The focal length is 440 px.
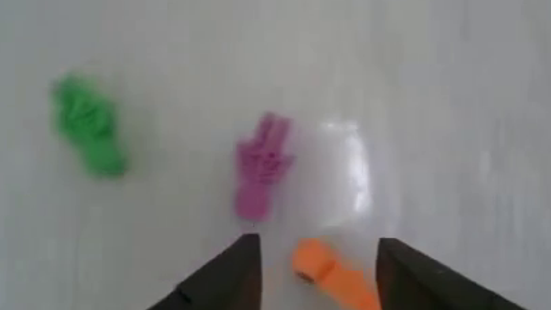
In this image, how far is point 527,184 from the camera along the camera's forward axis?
0.154 m

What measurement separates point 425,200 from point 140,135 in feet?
0.332

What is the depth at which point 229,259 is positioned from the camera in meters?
0.090

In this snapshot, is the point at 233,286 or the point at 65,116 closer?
the point at 233,286

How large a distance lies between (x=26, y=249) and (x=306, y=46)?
4.68 inches

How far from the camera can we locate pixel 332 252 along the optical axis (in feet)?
0.491

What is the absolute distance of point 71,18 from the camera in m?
0.159

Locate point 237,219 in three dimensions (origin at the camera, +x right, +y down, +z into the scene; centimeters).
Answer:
(-1.3, 2.2, 15.1)

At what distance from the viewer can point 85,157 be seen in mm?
149

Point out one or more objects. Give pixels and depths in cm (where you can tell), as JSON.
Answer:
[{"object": "purple trinket", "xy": [264, 165], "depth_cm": 14.9}, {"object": "green trinket", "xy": [90, 127], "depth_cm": 14.4}, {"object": "orange trinket", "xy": [334, 279]}]

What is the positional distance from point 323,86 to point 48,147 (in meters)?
0.098

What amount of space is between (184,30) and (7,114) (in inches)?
2.67

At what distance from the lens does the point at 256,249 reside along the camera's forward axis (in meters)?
0.098

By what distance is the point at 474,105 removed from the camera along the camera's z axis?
0.158 meters

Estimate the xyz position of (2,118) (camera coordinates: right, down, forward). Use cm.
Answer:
(-9.5, -1.2, 15.4)

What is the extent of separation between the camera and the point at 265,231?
15.0 centimetres

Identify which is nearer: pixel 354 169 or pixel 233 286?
pixel 233 286

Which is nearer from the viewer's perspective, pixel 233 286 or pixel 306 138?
pixel 233 286
